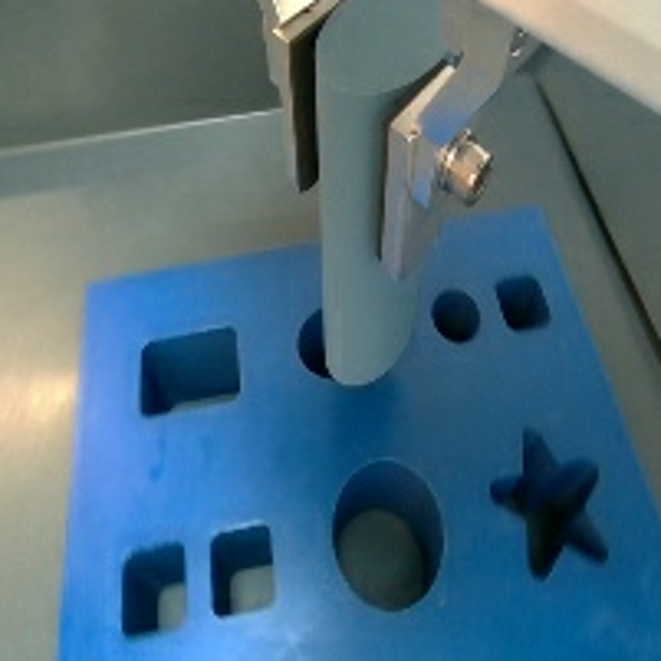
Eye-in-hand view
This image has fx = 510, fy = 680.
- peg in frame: yep
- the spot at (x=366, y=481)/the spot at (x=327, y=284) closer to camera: the spot at (x=327, y=284)
